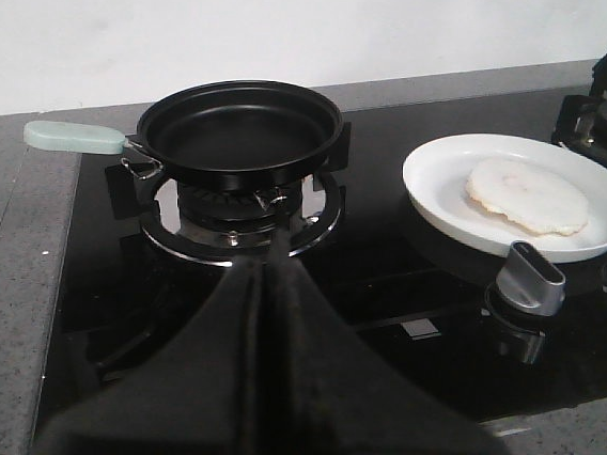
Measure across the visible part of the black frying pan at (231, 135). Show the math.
Physical span ≈ 22.0 cm
Edge pixels: (25, 136), (338, 136)
Apparent span = 338 − 25 = 313 px
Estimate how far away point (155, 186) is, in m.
0.46
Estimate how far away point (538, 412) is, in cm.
29.6
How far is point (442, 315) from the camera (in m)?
0.36
